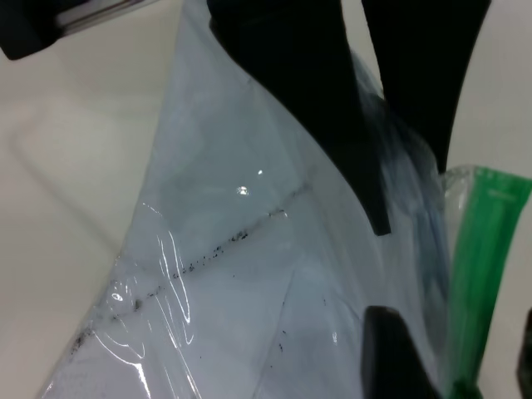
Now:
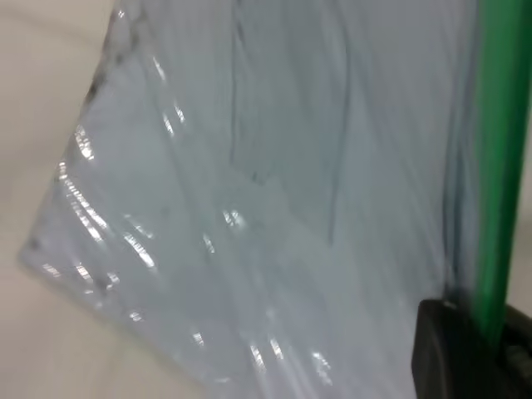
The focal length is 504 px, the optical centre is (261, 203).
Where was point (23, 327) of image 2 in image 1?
out of view
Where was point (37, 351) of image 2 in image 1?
out of view
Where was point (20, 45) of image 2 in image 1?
[56, 188]
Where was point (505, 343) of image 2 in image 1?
on the gripper
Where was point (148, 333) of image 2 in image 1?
out of view
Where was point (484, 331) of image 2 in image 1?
on the gripper
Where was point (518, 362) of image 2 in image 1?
on the gripper
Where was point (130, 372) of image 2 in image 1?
out of view
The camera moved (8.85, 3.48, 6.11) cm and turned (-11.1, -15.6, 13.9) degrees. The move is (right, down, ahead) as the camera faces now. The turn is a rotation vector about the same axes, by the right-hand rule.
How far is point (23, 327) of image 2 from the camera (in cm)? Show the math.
Same point in image 1: out of view, so can't triangulate
Depth ≈ 26.9 cm
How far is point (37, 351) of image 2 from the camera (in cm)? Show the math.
Same point in image 1: out of view, so can't triangulate
Depth ≈ 26.6 cm
